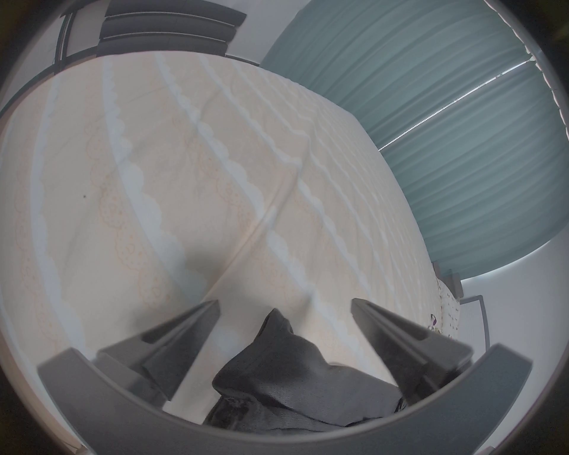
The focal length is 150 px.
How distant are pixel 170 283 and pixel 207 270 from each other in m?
0.02

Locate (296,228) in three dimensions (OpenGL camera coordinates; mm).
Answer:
(12, 0, -147)

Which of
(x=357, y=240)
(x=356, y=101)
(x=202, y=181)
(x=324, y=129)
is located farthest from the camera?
(x=356, y=101)

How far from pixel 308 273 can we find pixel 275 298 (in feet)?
0.14

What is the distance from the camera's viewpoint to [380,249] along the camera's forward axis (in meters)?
0.26

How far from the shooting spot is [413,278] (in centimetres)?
38.3

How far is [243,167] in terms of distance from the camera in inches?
5.27

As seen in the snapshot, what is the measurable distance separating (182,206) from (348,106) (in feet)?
5.45

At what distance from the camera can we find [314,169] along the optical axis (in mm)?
208

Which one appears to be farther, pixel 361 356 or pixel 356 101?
pixel 356 101

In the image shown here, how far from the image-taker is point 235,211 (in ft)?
0.37

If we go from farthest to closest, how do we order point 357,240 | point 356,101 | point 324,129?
point 356,101, point 324,129, point 357,240

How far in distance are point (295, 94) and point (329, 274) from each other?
419 millimetres

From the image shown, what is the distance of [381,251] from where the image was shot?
26.1 centimetres

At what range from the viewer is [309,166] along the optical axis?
7.97 inches

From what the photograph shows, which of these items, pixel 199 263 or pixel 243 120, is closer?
pixel 199 263

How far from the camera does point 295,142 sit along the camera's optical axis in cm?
20.5

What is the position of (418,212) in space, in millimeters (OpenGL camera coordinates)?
(1282, 146, -1171)

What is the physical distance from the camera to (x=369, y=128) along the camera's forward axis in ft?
3.66

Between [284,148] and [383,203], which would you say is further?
[383,203]

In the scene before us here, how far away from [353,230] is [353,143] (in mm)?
392

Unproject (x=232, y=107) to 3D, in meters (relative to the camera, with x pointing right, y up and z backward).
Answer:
(-0.064, 0.149, -0.156)

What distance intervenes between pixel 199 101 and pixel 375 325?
248 mm
